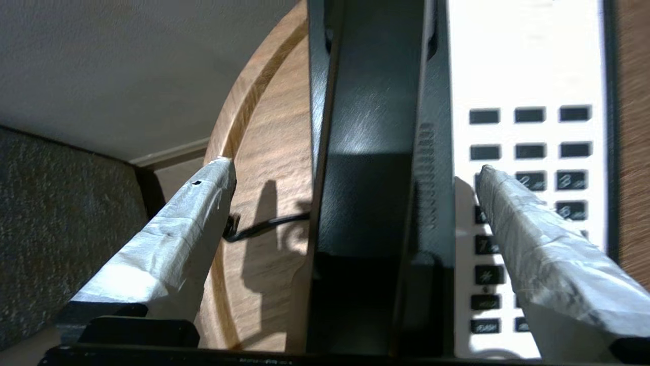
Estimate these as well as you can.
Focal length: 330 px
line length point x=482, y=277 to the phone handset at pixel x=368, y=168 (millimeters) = 90
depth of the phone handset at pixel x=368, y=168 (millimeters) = 114
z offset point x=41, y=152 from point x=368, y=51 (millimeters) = 338
